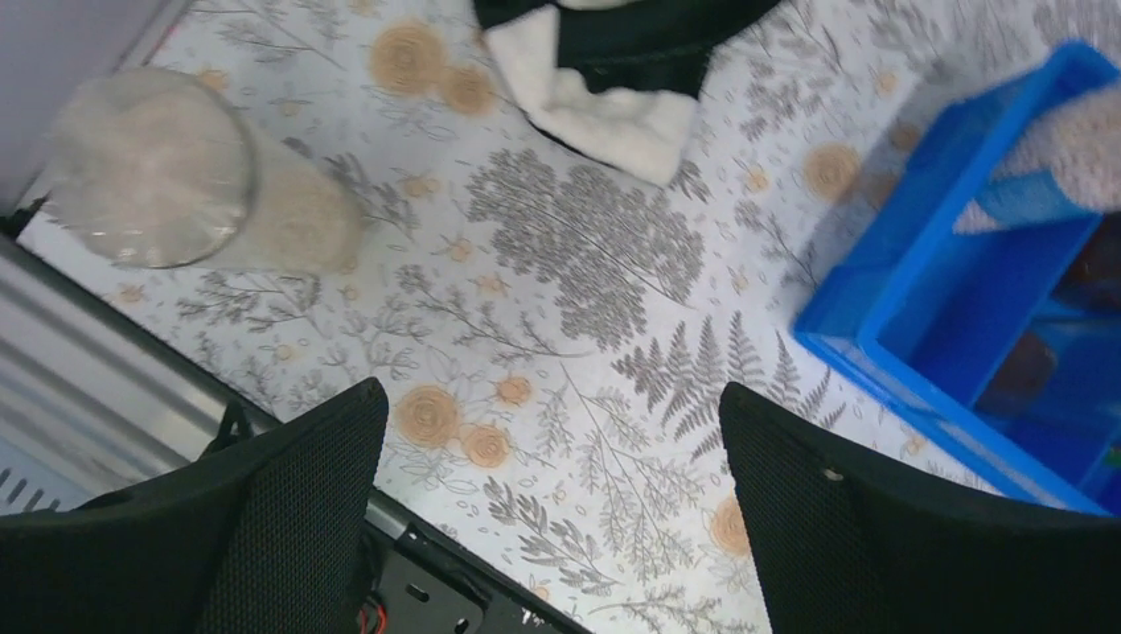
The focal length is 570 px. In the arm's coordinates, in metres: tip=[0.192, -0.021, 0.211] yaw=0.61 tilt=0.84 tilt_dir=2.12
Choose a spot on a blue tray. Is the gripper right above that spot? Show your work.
Blue tray: pixel (920, 313)
Where the gripper would land: (537, 342)
Gap right in the picture ≈ 0.253 m
Gap up in the picture ≈ 0.017 m
Picture right, in the arm's axes = (cos(yaw), sin(yaw)) = (cos(0.61), sin(0.61)) = (0.820, 0.573)
Picture up, in the arm's axes = (-sin(yaw), cos(yaw)) = (-0.573, 0.820)
Move = gap right · picture right + gap up · picture up = 0.253 · (0.820, 0.573) + 0.017 · (-0.573, 0.820) = (0.198, 0.159) m
Target = tip + move = (0.192, -0.021) + (0.198, 0.159) = (0.390, 0.138) m
Length of the move = √(0.198² + 0.159²) = 0.254 m
Lined up (within 0.02 m)? 0.254 ≥ 0.02, so no
